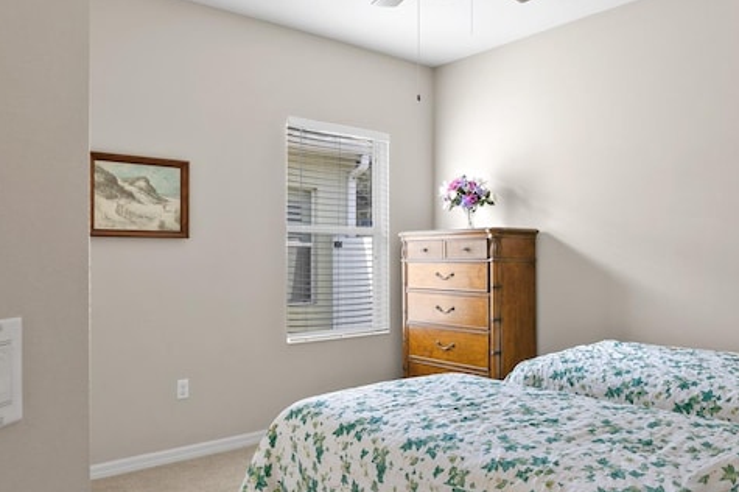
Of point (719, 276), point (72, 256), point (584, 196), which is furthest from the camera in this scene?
point (584, 196)

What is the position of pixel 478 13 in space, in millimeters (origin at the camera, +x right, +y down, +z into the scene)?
(712, -1514, 4064)

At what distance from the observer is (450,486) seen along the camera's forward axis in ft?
5.76

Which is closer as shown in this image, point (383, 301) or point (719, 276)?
point (719, 276)

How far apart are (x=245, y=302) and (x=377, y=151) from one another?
1.61 m

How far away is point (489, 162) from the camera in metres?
4.79

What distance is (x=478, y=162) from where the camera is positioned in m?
4.87

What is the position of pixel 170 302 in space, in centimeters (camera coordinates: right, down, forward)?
(-120, 34, 386)

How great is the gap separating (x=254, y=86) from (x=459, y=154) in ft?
5.64

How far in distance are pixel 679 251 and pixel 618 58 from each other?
130cm

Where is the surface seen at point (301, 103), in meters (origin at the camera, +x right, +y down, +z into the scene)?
(-0.48, -1.00, 4.45)

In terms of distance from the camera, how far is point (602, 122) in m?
4.05

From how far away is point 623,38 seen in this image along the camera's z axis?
3929 mm

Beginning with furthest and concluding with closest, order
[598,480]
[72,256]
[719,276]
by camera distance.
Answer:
[719,276], [598,480], [72,256]

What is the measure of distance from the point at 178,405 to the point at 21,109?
3373 mm

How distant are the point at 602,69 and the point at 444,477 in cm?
318

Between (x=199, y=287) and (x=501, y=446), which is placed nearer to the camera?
(x=501, y=446)

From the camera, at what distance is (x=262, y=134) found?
14.0 ft

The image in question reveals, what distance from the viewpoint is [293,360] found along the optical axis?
14.4 feet

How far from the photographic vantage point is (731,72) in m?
3.40

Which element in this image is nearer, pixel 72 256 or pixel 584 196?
pixel 72 256

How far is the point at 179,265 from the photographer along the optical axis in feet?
12.8

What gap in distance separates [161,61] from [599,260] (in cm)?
302
